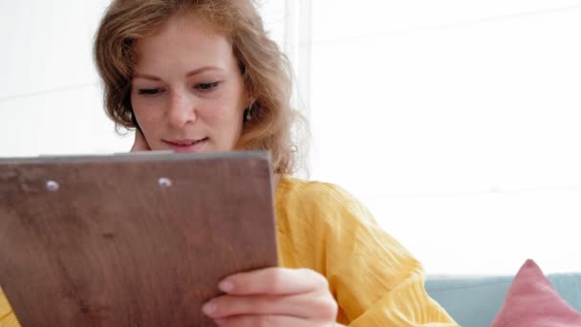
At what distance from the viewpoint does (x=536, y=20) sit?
6.89ft

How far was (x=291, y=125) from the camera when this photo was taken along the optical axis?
1.62 metres

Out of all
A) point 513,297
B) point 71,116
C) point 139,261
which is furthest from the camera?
point 71,116

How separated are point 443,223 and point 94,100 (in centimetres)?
190

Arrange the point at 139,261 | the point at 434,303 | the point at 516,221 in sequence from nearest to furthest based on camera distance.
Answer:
1. the point at 139,261
2. the point at 434,303
3. the point at 516,221

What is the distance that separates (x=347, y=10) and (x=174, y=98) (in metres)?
1.37

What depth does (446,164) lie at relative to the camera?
2.24 metres

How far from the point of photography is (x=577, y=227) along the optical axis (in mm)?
2061

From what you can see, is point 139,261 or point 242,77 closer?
point 139,261

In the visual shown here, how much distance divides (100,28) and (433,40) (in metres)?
1.25

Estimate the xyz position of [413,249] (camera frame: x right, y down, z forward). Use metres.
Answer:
(0.45, 0.31, 2.33)

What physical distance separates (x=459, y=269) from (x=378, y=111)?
637mm

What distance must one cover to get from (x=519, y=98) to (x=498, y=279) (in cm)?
75

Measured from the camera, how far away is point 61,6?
11.0 ft

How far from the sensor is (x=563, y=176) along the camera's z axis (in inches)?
80.9

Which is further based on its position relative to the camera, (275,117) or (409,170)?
(409,170)

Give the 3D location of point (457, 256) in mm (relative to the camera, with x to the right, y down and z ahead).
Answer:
(590, 330, 2252)

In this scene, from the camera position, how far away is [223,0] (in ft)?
4.56

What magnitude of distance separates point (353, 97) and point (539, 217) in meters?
0.79

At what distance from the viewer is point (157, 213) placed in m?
0.63

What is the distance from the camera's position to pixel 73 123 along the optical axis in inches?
128

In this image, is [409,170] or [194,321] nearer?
[194,321]

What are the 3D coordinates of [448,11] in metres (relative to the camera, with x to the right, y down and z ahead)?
(0.56, -0.54, 2.25)
